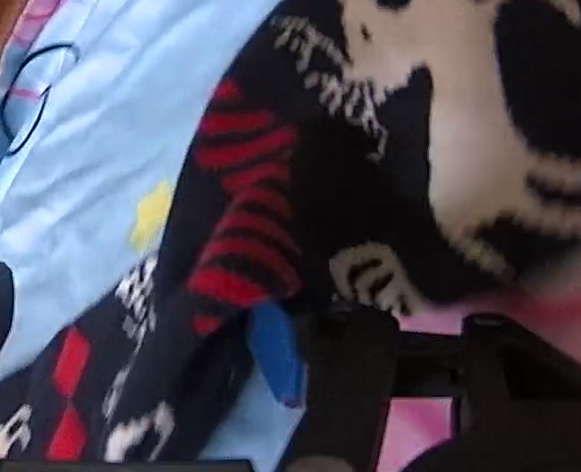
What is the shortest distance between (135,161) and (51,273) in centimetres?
6.5

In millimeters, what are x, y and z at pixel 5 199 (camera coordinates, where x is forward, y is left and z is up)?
(305, 139, 16)

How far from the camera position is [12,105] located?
1.059 feet

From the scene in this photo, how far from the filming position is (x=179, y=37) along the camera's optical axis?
0.772 ft

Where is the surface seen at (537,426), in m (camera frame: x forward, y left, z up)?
(0.070, -0.029, -0.022)

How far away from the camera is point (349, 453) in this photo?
0.220 ft

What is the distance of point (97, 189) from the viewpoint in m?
0.25

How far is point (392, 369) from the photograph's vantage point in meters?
0.08

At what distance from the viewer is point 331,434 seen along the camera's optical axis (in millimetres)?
70

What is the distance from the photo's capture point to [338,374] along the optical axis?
0.08 metres

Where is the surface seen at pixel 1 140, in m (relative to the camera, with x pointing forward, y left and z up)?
(0.326, 0.153, 0.049)

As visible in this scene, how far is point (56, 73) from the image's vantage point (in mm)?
300

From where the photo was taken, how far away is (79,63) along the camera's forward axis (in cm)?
28.7
